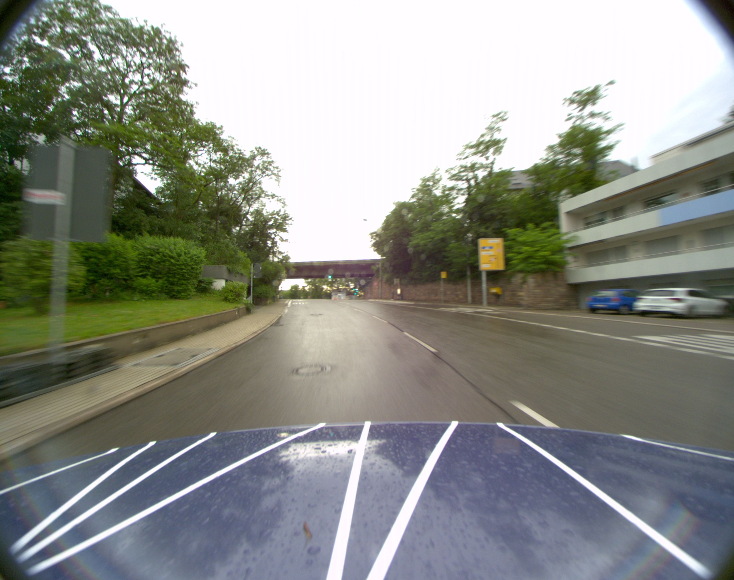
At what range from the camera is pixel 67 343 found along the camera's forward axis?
16.9 feet

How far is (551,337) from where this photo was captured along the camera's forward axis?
26.4 ft

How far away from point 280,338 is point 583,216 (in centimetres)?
2403

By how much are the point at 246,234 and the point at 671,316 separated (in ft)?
160

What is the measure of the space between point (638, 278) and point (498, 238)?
9148 millimetres

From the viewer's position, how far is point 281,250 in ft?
127

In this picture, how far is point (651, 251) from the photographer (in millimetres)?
16421

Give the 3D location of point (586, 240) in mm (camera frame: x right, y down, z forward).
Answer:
(15702, -3738, 18516)

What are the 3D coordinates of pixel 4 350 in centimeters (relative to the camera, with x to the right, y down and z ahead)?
(-651, 102, 461)

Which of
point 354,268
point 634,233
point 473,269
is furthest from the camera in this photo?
point 354,268

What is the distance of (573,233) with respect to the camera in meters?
20.1

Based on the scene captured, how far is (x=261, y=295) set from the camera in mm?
27004

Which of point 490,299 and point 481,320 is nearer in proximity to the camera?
point 481,320

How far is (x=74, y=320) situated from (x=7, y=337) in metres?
2.16

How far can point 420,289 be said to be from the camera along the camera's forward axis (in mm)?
34917

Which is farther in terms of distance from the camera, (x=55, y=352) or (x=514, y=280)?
(x=514, y=280)

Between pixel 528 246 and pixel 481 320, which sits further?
pixel 528 246

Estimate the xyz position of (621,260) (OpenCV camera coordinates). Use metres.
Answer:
(17.58, -2.27, 17.90)

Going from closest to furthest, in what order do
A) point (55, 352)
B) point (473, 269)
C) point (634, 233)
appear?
point (55, 352)
point (634, 233)
point (473, 269)

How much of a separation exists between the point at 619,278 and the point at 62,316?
27.6m

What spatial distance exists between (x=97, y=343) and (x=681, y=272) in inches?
962

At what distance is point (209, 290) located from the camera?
1629cm

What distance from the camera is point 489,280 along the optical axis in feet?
73.8
